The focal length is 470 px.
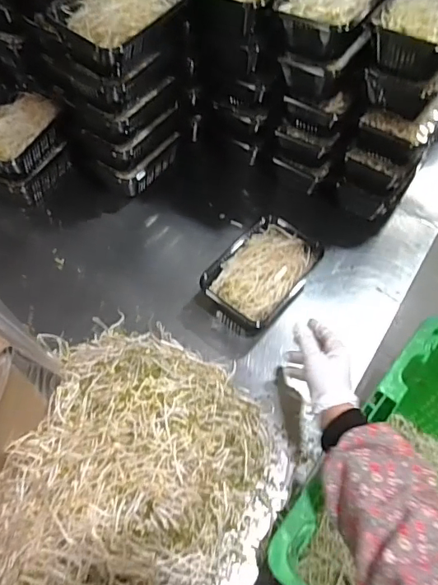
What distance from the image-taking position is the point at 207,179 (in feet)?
3.082

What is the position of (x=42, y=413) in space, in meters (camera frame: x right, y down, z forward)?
(-0.217, 0.149, 0.588)

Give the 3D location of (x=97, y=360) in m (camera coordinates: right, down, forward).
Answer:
(-0.166, 0.093, 0.653)

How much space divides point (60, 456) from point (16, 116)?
1.862ft

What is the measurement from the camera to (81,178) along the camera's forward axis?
2.904ft

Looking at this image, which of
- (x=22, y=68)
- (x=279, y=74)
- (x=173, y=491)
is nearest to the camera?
(x=173, y=491)

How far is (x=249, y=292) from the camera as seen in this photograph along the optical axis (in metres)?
0.693

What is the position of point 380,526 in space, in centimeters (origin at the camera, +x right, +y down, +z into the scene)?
(14.0, 20.2, 40.4)

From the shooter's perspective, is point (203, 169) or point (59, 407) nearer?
point (59, 407)

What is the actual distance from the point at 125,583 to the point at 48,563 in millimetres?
88

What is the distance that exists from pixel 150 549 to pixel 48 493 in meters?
0.134

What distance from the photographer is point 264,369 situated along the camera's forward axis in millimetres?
689

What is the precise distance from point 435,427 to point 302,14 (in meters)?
0.691

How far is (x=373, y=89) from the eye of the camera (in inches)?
26.64

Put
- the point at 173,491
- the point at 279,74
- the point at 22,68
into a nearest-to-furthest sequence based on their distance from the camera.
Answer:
the point at 173,491
the point at 279,74
the point at 22,68

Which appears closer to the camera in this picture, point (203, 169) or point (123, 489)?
point (123, 489)

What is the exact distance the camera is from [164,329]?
0.722 metres

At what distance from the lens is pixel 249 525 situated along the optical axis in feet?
1.915

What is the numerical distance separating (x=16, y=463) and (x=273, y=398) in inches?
13.32

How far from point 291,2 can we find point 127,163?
0.352 meters

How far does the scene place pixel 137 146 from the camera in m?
0.796

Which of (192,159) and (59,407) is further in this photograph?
(192,159)

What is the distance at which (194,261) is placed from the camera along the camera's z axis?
2.638ft
